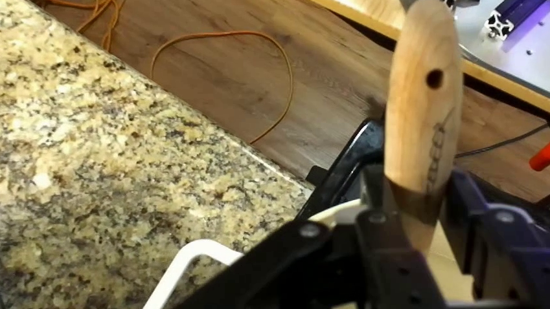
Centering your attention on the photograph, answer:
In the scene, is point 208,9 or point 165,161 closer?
point 165,161

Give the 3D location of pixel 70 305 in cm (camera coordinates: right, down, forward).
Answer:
(-16.2, 12.2, 40.4)

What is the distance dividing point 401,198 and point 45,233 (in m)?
0.363

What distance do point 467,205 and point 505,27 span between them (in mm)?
362

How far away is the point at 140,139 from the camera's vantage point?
0.459m

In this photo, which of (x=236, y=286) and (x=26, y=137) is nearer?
(x=236, y=286)

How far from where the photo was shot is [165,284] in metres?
0.243

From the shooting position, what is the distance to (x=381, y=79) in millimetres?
1468

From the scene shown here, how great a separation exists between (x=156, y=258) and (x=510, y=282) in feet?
1.170

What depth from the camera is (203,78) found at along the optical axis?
1.478 meters

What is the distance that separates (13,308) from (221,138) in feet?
0.704

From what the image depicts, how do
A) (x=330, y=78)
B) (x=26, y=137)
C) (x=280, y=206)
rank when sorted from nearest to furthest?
(x=280, y=206) < (x=26, y=137) < (x=330, y=78)

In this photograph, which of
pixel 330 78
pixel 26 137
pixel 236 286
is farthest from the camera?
pixel 330 78

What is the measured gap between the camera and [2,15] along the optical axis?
51.7 centimetres

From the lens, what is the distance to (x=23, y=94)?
480 millimetres

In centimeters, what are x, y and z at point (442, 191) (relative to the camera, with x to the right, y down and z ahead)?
(5.6, 1.2, 15.4)

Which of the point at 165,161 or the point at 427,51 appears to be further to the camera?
the point at 165,161

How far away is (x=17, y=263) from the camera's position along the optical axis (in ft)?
1.372

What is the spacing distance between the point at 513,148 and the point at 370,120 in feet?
3.819

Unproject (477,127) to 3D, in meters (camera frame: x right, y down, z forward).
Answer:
(0.622, -0.083, 1.398)

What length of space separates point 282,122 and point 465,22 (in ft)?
3.221

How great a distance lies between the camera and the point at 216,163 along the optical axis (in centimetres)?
44.7

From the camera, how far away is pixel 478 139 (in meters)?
1.383
